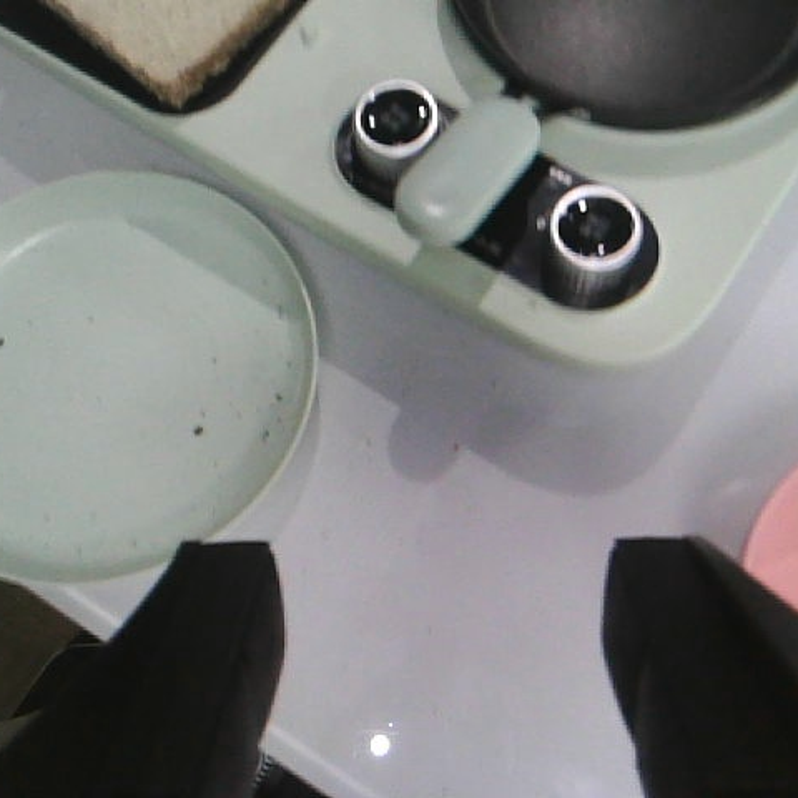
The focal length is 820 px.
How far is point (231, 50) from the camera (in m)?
0.331
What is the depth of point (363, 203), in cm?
31.6
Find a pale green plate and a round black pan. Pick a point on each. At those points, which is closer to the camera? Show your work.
Pale green plate: at (108, 349), depth ≈ 36.5 cm
Round black pan: at (649, 65), depth ≈ 32.8 cm
Compare the depths: 32.8 < 36.5
Closer to the camera: round black pan
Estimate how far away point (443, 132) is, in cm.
28.6
